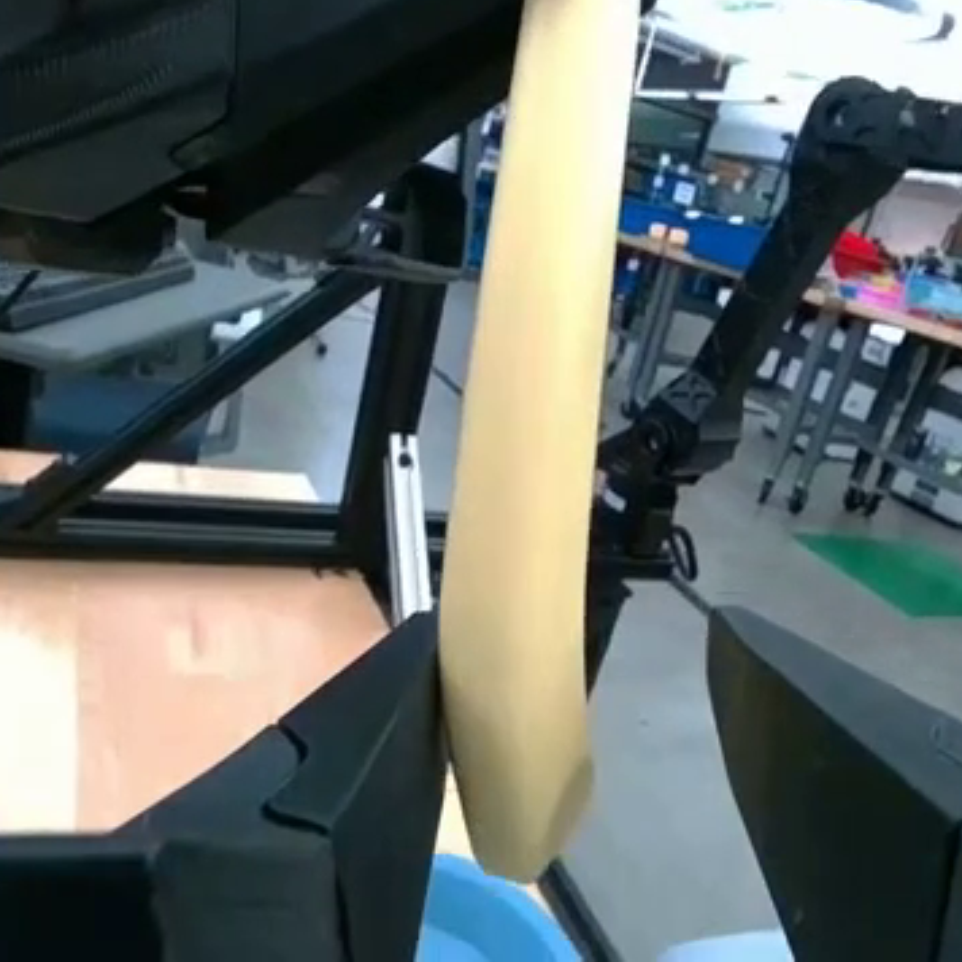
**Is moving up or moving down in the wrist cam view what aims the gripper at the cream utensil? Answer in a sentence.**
To point straight at the cream utensil, the robot's hand shifts in its camera picture up.

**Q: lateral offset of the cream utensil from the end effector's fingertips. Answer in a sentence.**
Measured sideways from the fingers, the position of the cream utensil is 0.7 cm to the left.

